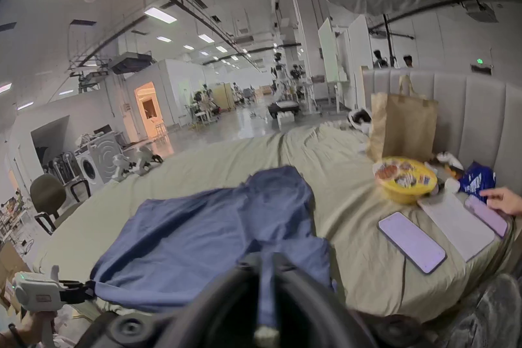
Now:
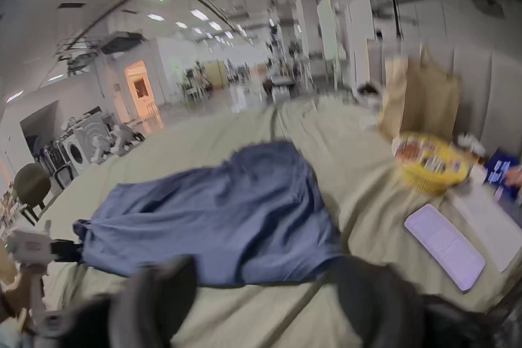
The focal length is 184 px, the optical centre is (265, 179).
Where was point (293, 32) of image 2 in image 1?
[296, 54]
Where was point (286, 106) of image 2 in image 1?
[291, 134]
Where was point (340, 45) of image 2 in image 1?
[340, 67]
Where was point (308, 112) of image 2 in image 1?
[310, 139]
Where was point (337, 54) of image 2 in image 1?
[338, 77]
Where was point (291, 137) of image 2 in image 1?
[294, 163]
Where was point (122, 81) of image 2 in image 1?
[132, 101]
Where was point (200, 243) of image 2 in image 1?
[228, 242]
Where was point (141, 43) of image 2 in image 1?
[150, 65]
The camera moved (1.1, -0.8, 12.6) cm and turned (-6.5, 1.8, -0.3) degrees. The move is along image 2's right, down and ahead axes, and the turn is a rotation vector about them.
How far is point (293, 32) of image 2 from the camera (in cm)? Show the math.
In image 1: (296, 54)
Lens distortion: too large to triangulate
Depth by eye ≈ 526.6 cm
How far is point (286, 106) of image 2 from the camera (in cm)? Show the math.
In image 1: (291, 134)
Lens distortion: small
Without the rotation = (291, 134) rotated by (6.5, -1.8, 0.3) degrees = (286, 112)
Shift in y = 112 − 106 = 6 px, too small to triangulate
Depth by eye ≈ 89.6 cm
